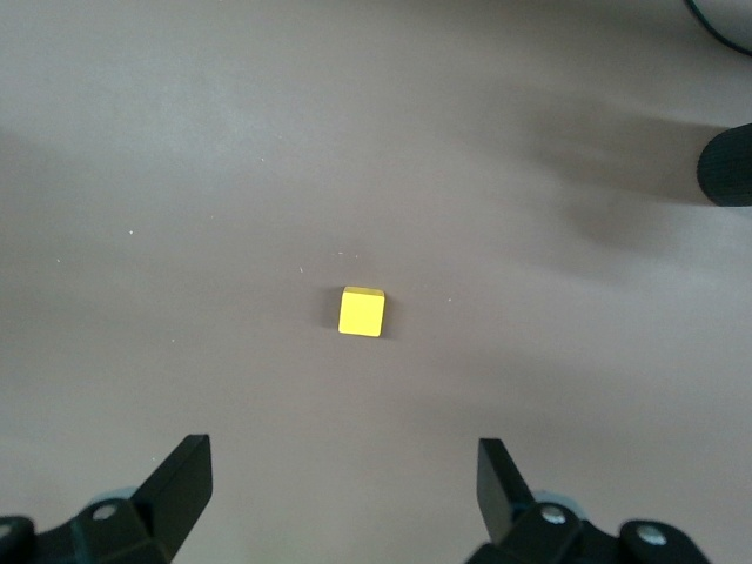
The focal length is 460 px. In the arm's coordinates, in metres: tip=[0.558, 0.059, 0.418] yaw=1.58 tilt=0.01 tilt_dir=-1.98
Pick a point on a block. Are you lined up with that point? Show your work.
Block: at (362, 313)
Spot straight below the gripper: (369, 299)
Offset right in the image: about -0.008 m
Offset up in the image: about -0.016 m
Image right, in the arm's axes = (cos(yaw), sin(yaw)) = (cos(1.58), sin(1.58)) = (-0.009, 1.000)
Image up, in the arm's axes = (-sin(yaw), cos(yaw)) = (-1.000, -0.009)
Move = offset right * image right + offset up * image up = -0.008 * (-0.009, 1.000) + (-0.016) * (-1.000, -0.009) = (0.016, -0.008) m
New position = tip + move = (0.558, 0.059) + (0.016, -0.008) = (0.574, 0.051) m
Length of the move = sqrt(0.016^2 + (-0.008)^2) = 0.018 m
Lined up (within 0.02 m)? 0.018 < 0.02, so yes
